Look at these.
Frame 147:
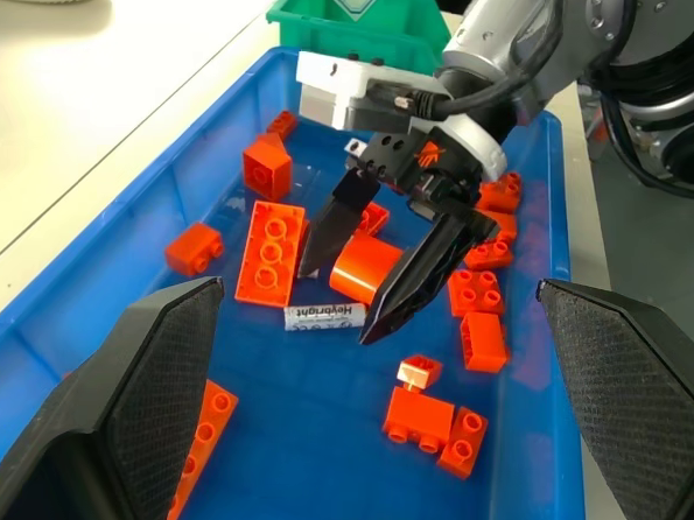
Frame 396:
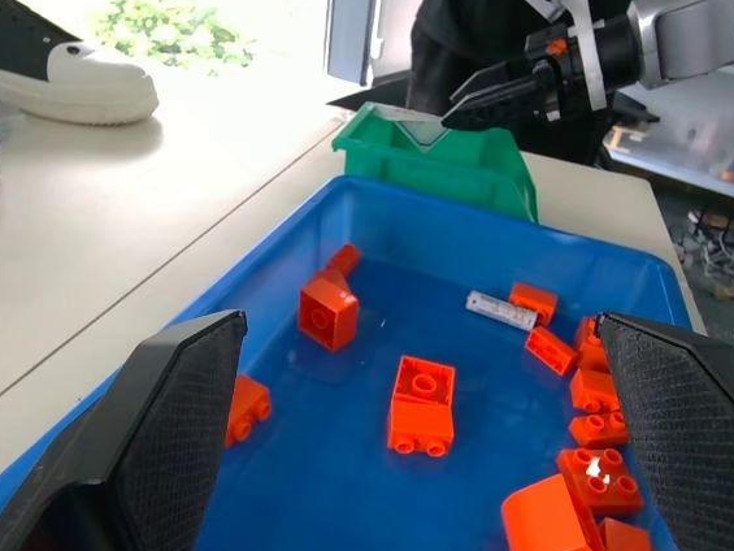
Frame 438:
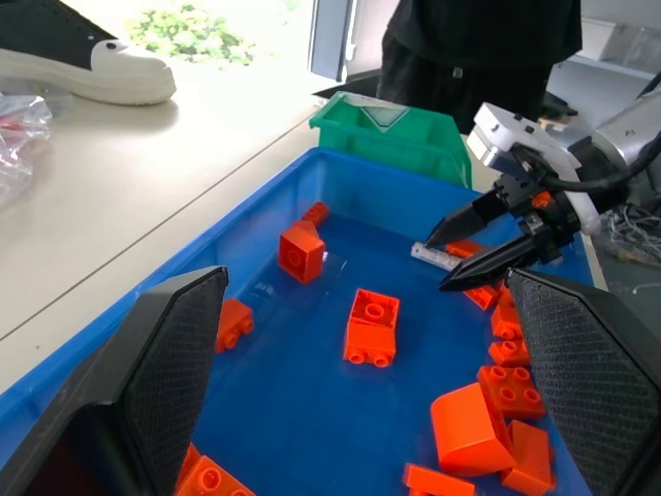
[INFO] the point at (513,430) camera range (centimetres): 20.5
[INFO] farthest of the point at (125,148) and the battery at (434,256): point at (125,148)
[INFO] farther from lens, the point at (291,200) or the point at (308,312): point at (291,200)
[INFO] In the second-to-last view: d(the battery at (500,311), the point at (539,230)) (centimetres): 6.0
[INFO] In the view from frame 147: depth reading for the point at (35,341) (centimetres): 19.1
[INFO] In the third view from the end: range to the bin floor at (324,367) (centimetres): 24.5
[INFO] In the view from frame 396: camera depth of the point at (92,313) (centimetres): 30.6
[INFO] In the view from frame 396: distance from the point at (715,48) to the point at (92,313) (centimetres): 42.2
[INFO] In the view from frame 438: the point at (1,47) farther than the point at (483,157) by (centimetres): 23.2
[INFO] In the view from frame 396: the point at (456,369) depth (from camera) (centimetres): 29.7
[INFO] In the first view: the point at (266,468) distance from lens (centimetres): 21.0
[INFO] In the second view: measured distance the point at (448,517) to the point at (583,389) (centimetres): 10.6
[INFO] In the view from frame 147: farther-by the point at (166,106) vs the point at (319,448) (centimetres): 17.6
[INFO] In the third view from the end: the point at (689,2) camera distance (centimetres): 19.4
